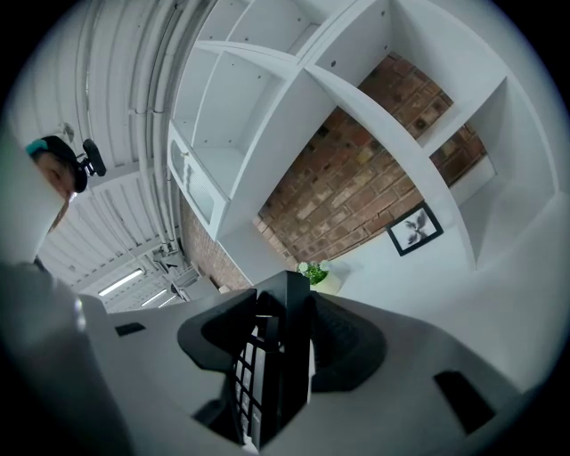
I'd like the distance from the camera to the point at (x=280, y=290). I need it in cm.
9.7 centimeters.
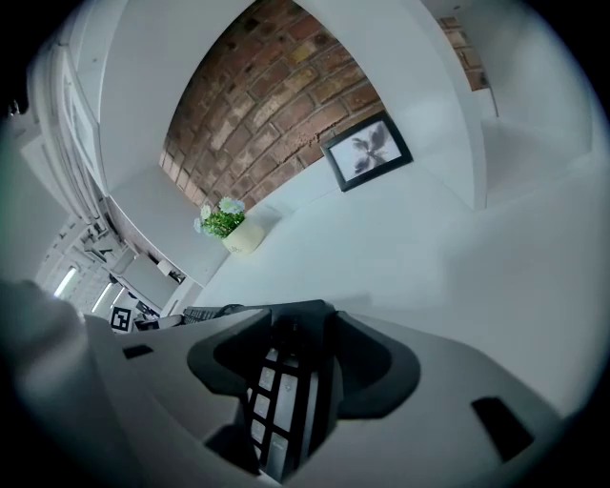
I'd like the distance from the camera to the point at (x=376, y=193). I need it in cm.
22.4 centimeters.
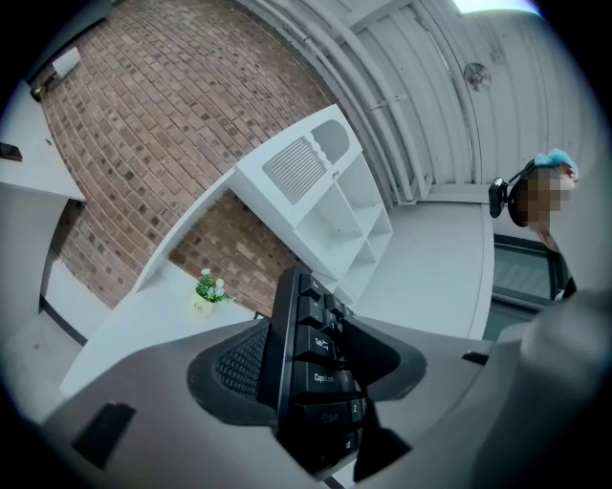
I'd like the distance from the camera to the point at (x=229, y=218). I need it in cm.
68.4 centimeters.
